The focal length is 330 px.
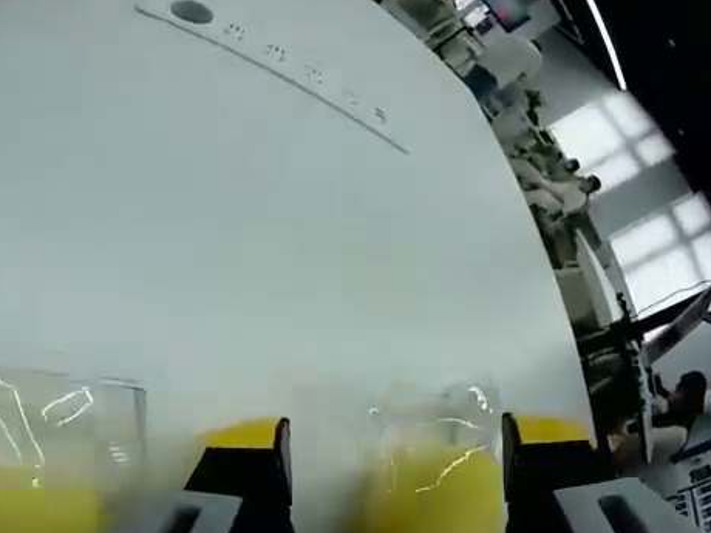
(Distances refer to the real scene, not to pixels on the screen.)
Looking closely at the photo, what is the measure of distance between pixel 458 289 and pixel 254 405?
0.203 metres

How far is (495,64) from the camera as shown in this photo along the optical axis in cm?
244.3

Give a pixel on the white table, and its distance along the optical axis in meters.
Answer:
[206, 221], 0.143 meters

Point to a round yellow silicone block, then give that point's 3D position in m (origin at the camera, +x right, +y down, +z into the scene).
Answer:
(432,505), at (0.028, 0.100, 0.107)

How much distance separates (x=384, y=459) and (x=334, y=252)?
0.391 feet

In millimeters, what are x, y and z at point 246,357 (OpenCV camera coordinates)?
(-47, 38, 130)

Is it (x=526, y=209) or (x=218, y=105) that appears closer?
(x=218, y=105)

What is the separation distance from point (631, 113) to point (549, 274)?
534.5 centimetres

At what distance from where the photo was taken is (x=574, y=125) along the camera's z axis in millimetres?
4031

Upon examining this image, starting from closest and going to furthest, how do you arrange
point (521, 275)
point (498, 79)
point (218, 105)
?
point (218, 105) < point (521, 275) < point (498, 79)

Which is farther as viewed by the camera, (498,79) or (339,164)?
(498,79)

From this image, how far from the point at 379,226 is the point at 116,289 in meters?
0.176

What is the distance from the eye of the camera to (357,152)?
0.257 m

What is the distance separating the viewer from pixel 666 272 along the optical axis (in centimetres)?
287.1

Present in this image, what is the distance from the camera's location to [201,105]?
16.5 cm

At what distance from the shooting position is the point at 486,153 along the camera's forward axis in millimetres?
582

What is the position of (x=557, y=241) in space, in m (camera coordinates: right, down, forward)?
(2.835, -0.361, 4.001)

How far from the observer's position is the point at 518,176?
331.8 centimetres

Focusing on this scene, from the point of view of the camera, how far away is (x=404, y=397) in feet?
0.585
